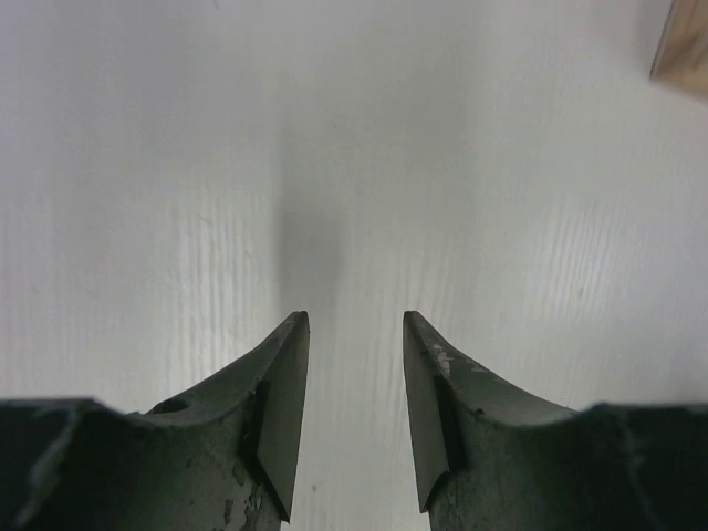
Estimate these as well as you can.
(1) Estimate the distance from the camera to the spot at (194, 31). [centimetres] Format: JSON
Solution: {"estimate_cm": 17.2}
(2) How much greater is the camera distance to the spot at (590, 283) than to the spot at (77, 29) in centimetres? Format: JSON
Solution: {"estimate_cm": 5.3}
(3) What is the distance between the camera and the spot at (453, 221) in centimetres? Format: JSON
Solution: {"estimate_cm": 20.2}
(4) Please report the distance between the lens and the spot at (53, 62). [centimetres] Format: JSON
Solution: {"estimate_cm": 16.6}
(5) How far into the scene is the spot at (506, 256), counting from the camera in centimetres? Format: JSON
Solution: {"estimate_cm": 20.9}
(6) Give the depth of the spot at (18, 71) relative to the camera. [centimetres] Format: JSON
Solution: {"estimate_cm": 16.5}
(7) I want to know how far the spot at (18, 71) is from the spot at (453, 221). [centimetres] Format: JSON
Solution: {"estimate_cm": 18.7}
